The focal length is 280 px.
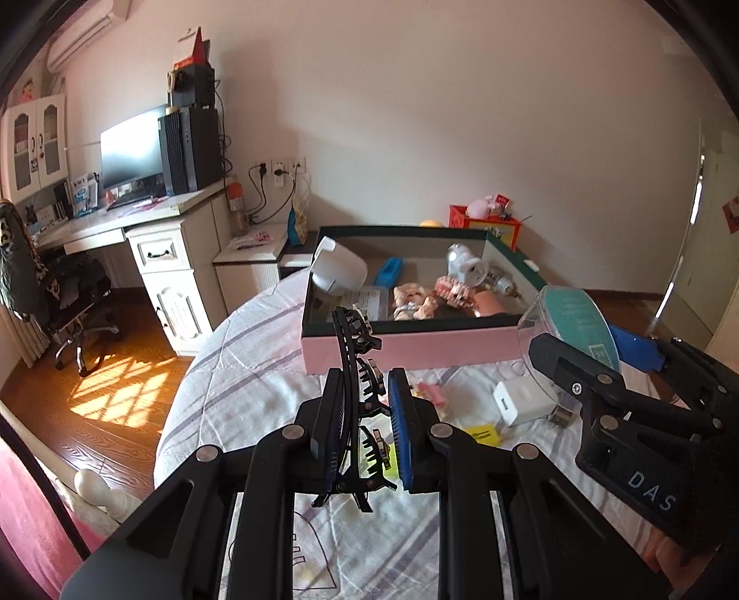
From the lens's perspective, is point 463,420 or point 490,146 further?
point 490,146

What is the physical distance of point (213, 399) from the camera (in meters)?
0.21

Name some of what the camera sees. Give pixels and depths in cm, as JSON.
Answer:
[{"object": "quilted bed", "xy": [258, 369], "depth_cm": 24.6}, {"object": "black hair clip", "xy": [357, 393], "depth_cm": 10.5}]

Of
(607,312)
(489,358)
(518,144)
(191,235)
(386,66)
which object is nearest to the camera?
(489,358)

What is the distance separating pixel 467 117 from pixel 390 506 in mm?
1466

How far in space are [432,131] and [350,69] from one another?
481 mm

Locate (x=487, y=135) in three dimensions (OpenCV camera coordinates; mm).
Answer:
(612, -832, 1127)

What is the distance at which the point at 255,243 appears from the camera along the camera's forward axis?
1.11m

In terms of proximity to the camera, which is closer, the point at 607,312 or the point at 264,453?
the point at 264,453

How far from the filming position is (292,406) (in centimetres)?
21.6

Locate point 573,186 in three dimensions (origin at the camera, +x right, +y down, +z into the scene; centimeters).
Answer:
(125.1, -69.8, 123.9)

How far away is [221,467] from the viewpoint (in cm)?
6.1

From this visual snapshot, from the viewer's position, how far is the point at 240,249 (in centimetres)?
111.3

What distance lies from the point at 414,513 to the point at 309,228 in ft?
4.50

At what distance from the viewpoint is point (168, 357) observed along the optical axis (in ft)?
3.73

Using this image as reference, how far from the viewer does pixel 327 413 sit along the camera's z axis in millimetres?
86

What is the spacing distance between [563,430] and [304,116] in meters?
1.38

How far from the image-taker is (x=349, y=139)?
3.759ft
